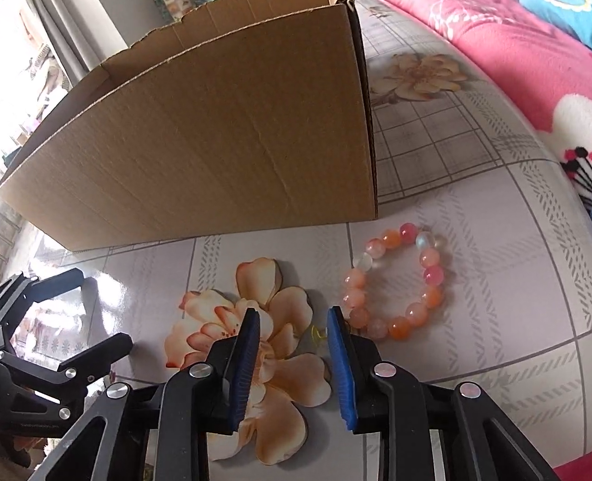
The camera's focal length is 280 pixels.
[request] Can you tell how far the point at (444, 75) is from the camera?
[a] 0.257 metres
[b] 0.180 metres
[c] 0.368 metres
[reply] [b] 0.180 metres
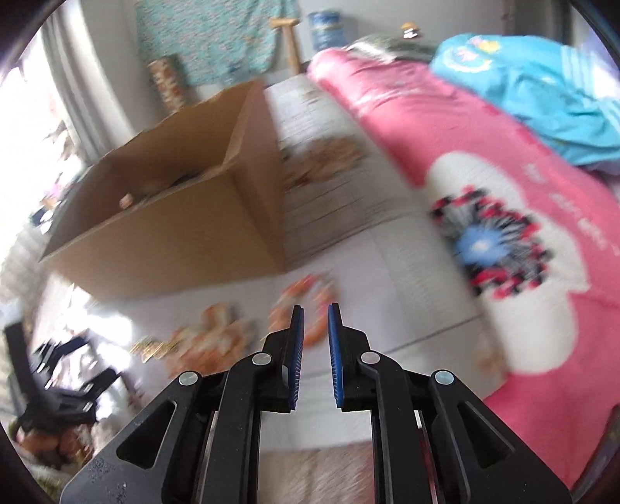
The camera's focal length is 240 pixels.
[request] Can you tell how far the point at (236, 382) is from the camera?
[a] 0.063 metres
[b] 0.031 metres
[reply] [a] 0.063 metres
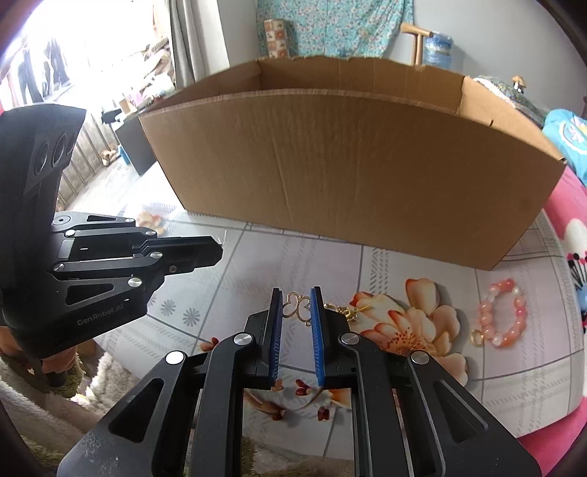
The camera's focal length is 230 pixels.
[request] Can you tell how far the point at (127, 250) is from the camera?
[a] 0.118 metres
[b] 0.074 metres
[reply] [a] 0.118 metres
